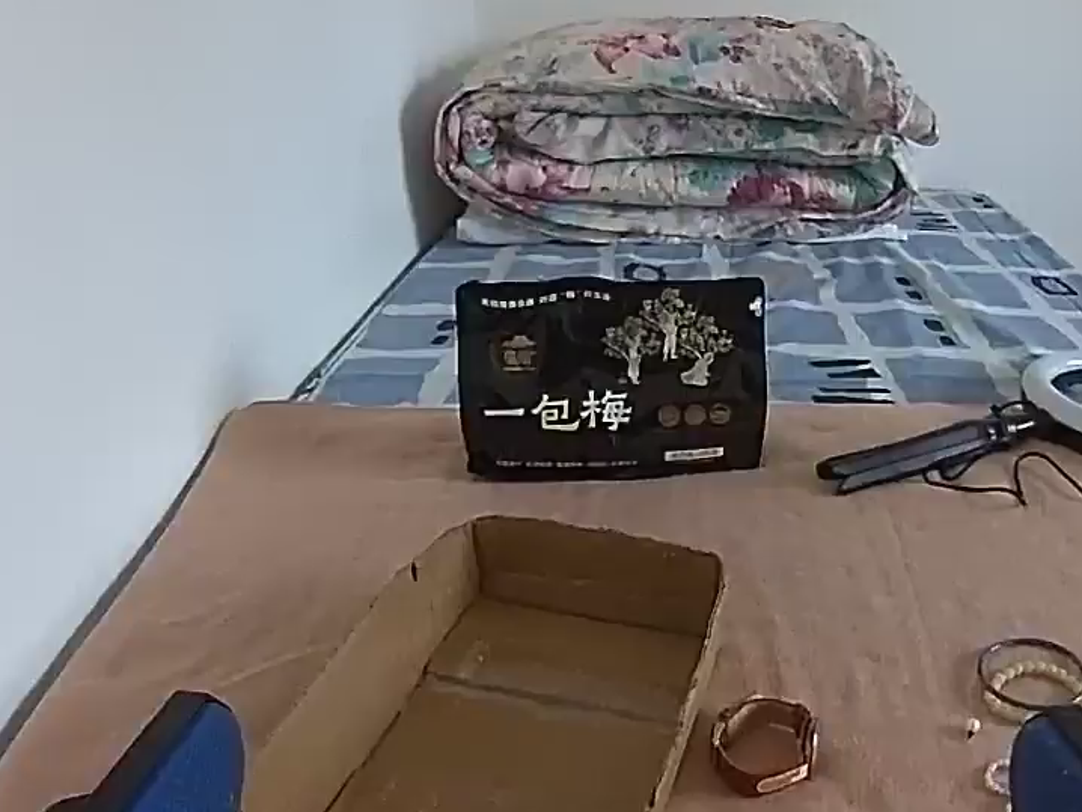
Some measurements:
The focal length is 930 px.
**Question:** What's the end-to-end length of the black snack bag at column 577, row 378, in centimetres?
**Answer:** I'd guess 23.2 cm.

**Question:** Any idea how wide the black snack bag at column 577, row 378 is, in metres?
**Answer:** Somewhere near 0.149 m.

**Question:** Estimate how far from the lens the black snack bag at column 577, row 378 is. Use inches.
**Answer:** Somewhere near 27.3 in.

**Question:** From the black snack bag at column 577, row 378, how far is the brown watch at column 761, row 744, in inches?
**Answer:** They're about 12.8 in apart.

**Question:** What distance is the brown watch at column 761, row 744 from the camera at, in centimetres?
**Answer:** Its depth is about 46.4 cm.

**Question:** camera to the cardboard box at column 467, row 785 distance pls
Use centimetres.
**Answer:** I'd say 43.8 cm.

